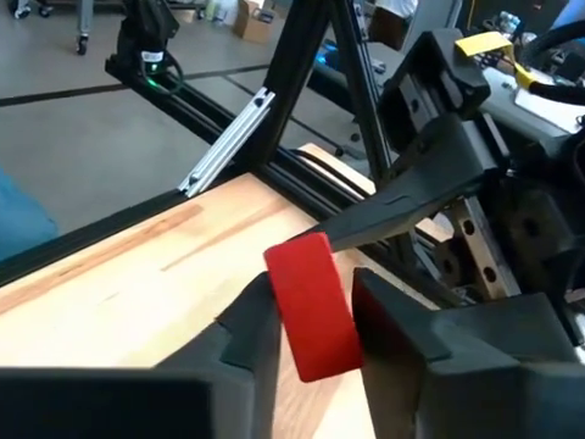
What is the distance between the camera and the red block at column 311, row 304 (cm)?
8.5 cm
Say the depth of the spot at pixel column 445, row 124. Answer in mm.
149 mm
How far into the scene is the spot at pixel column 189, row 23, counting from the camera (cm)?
391.6 cm
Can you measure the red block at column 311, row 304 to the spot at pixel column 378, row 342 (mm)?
16 mm
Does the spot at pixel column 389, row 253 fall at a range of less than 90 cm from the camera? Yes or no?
yes
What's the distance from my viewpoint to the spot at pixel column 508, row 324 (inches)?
5.1 in
